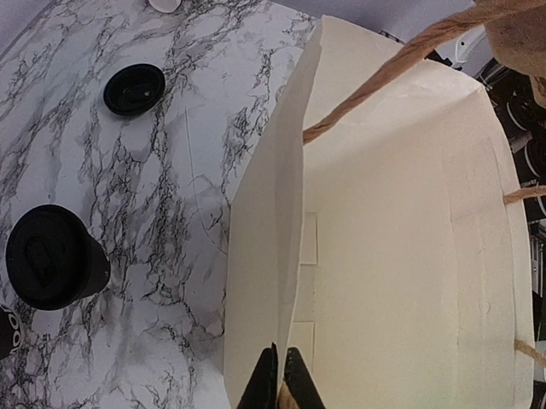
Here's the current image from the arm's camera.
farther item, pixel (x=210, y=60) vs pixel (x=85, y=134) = Pixel (x=210, y=60).
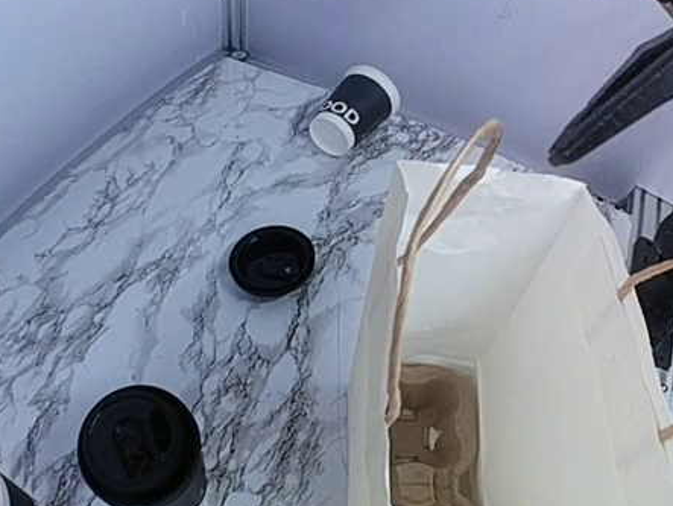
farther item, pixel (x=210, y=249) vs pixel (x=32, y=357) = Pixel (x=210, y=249).
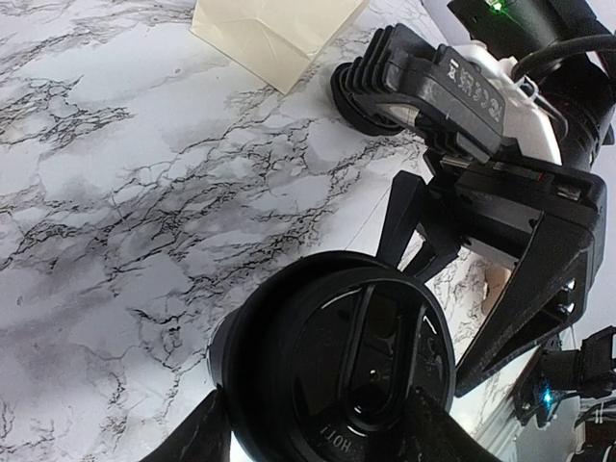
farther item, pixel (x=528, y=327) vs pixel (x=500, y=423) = Pixel (x=500, y=423).
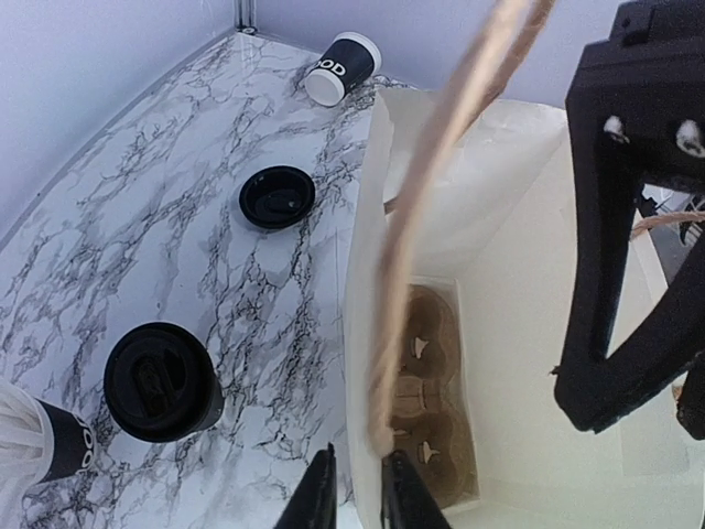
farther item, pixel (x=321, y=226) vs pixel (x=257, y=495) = Pixel (x=321, y=226).
